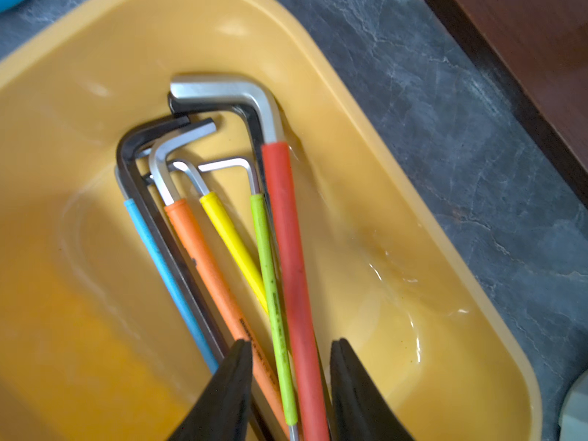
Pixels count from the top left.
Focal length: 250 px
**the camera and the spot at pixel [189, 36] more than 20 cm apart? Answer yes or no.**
No.

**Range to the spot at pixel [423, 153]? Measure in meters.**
Roughly 0.168 m.

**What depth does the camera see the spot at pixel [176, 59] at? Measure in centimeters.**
Roughly 11.0 cm.

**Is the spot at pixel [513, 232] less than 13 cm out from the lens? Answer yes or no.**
No.

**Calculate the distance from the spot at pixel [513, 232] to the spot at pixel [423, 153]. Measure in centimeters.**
Around 8.8 cm, point to point.

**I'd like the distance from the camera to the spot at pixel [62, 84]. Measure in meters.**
Somewhere near 0.086 m.

